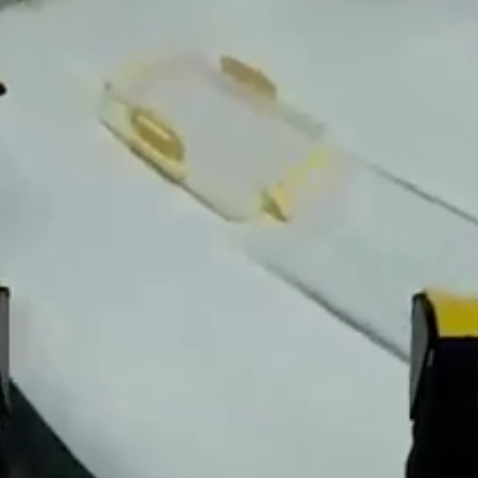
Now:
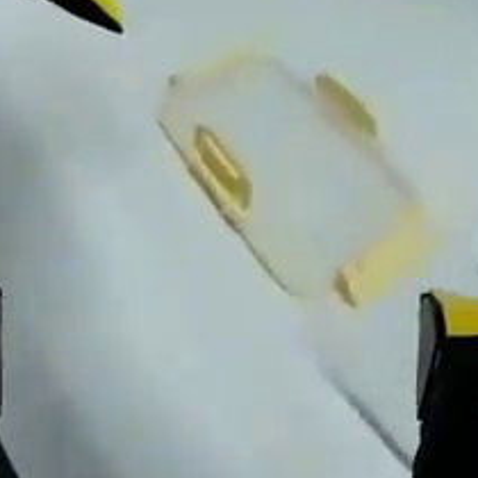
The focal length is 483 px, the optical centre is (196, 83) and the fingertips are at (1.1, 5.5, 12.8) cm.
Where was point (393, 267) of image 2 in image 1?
[313, 188]
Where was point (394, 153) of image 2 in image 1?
[295, 105]
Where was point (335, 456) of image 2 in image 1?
[294, 331]
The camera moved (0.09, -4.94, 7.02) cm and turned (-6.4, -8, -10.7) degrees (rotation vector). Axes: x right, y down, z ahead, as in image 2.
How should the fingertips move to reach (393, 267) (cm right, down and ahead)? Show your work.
In image 1: (313, 188)
Lens distortion: too large to triangulate
Estimated depth ~ 23.5 cm
Right of the camera ~ 10.8 cm
Down from the camera ~ 10.1 cm
From the fingertips = (right, down, depth) - fingertips = (10.8, 10.1, 23.5) - (1.1, 5.5, 12.8) = (9.7, 4.6, 10.7) cm
Would closing now pinch that exact spot? no
